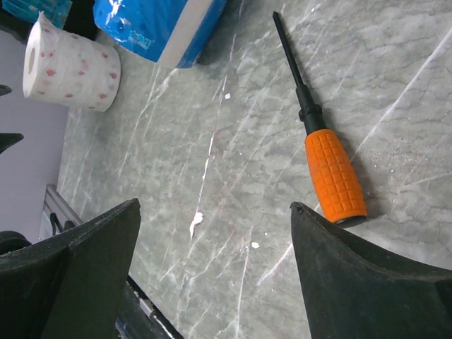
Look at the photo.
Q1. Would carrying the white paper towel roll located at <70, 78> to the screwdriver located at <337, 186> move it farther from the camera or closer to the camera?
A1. Closer

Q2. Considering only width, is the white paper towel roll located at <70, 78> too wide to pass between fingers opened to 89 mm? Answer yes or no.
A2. Yes

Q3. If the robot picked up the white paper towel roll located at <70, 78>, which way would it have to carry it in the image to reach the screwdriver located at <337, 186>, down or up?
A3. Down

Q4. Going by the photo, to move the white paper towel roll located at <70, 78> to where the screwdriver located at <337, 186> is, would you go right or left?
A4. Right

